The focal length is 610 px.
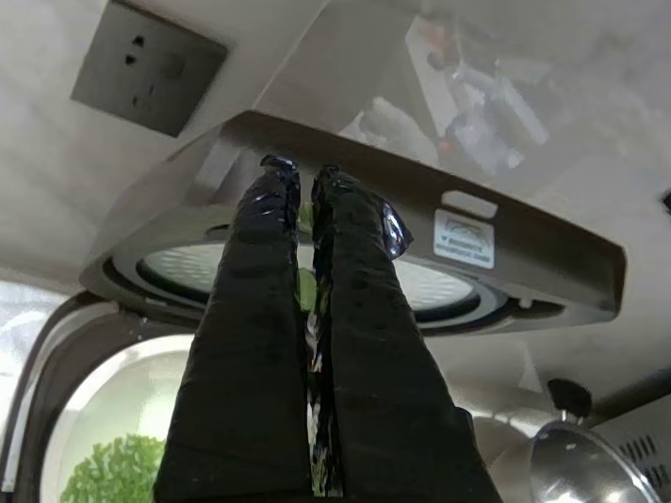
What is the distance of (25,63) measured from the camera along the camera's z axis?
40.2 cm

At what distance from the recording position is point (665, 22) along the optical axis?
45.0cm

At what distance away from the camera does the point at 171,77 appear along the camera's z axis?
42.2 centimetres

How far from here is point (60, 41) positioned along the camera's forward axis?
39.2 cm

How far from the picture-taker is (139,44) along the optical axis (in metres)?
0.399
